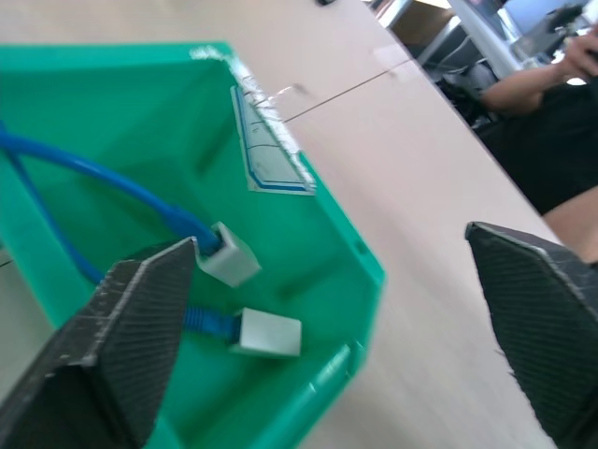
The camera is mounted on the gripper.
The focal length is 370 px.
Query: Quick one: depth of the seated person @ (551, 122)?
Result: About 868 mm.
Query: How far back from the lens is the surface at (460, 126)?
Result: That's 570 mm.
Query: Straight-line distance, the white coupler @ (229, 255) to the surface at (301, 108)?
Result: I get 203 mm.
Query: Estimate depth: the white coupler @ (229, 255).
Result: That's 202 mm.
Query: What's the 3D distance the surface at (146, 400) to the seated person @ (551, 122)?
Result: They're about 1055 mm apart.
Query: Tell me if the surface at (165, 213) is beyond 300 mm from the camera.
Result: No
